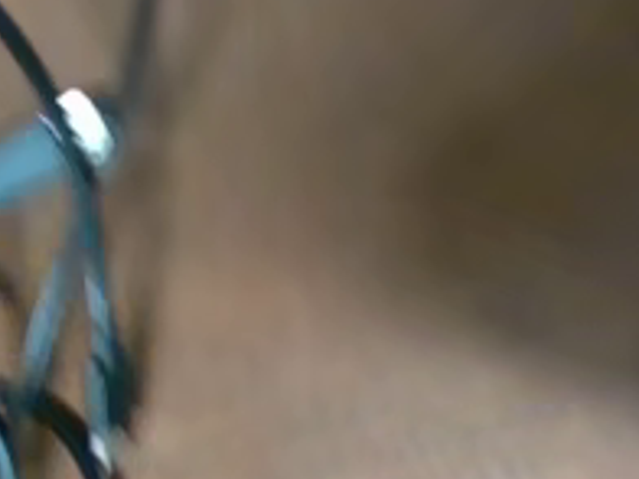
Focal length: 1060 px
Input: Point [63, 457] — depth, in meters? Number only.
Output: 0.240
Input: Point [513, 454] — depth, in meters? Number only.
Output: 0.200
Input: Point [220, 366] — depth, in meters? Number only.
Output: 0.228
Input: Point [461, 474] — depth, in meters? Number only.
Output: 0.202
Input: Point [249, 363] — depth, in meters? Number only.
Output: 0.225
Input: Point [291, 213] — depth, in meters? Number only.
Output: 0.227
